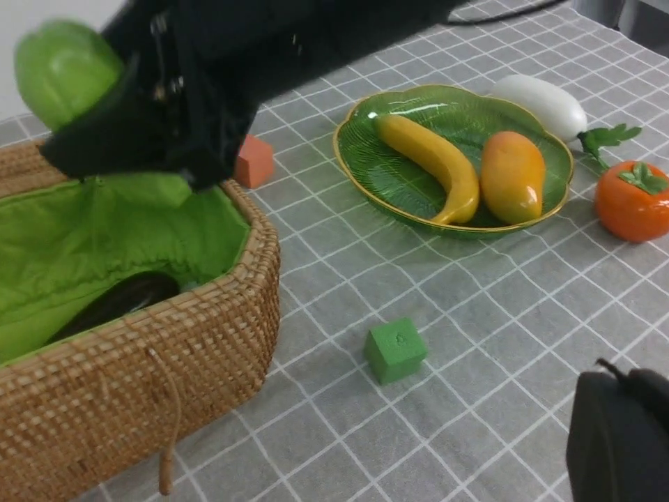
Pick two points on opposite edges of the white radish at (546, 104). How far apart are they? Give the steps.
Physical span ≈ 12.5 cm
Opposite edges: (504, 78), (588, 130)
Apparent span = sqrt((588 - 504)^2 + (130 - 78)^2) = 99 px
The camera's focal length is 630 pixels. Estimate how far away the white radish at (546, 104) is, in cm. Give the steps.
Distance from the camera = focal length * physical span / apparent span = 630 * 12.5 / 99 = 79.5 cm
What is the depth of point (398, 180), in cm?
68.0
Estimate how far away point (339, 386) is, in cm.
49.8
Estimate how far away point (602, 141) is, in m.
0.74
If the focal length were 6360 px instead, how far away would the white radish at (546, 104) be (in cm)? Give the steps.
Distance from the camera = focal length * physical span / apparent span = 6360 * 12.5 / 99 = 803.0 cm
